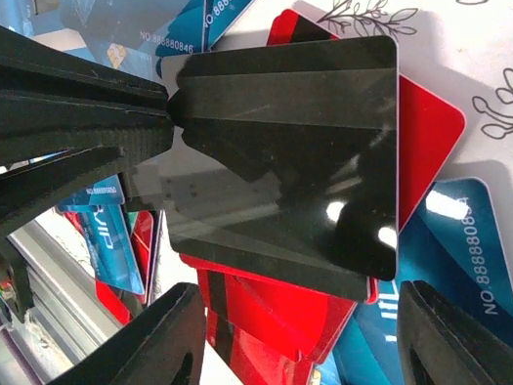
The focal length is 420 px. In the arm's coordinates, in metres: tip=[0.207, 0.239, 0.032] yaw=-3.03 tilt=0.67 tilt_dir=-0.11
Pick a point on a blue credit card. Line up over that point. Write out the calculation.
Blue credit card: at (105, 231)
Where the gripper would land: (338, 277)
Error right in the picture ≈ -0.140 m
Error up in the picture ≈ -0.034 m (measured in the arm's xy plane; from this camera angle, the point appears above the landing spot)
Picture right, in the arm's axes = (cos(yaw), sin(yaw)) = (cos(-3.03), sin(-3.03)) = (-0.994, -0.111)
Picture up, in the arm's axes = (-sin(yaw), cos(yaw)) = (0.111, -0.994)
Move = error right × picture right + error up × picture up = -0.140 × (-0.994, -0.111) + (-0.034) × (0.111, -0.994) = (0.135, 0.049) m
Target = tip + move = (0.207, 0.239) + (0.135, 0.049) = (0.342, 0.288) m
Length of the move = √(0.135² + 0.049²) = 0.144 m
Lined up to begin with (within 0.02 m)? 0.144 ≥ 0.02, so no
